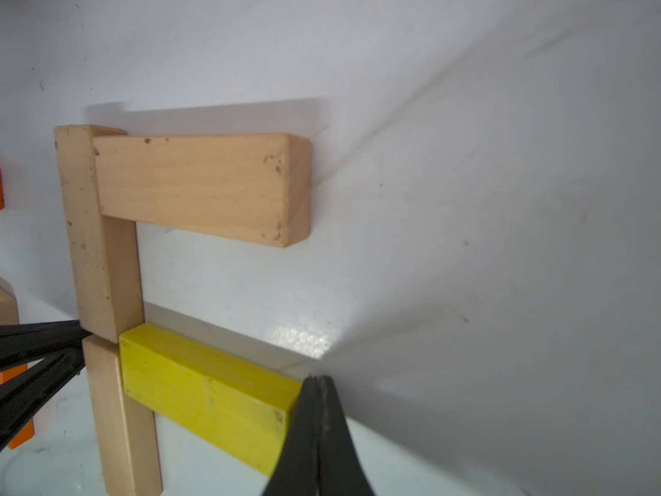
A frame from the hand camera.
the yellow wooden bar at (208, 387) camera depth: 10 centimeters
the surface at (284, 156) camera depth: 7 centimeters
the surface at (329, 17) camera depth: 7 centimeters
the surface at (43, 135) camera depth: 13 centimeters
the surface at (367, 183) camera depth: 8 centimeters
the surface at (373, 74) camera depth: 7 centimeters
